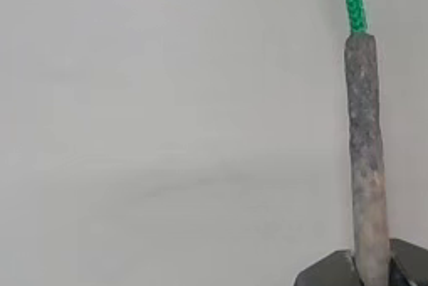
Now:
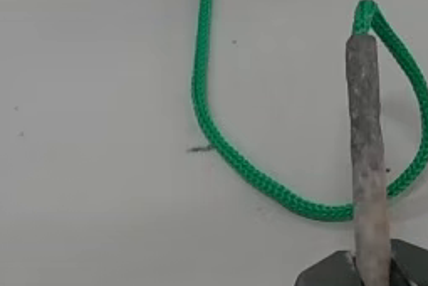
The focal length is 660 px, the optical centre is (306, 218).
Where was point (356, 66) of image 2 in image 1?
on the gripper
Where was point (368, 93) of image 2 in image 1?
on the gripper
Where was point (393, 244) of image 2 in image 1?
on the gripper
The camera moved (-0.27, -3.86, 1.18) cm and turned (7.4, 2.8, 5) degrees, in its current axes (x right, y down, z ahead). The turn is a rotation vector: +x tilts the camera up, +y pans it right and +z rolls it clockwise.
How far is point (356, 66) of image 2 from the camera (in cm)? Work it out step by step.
Match in image 1: it moves with the camera, so can't triangulate
Estimated depth ≈ 10.2 cm
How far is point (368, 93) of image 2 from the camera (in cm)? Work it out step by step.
Match in image 1: it moves with the camera, so can't triangulate
Estimated depth ≈ 9.9 cm
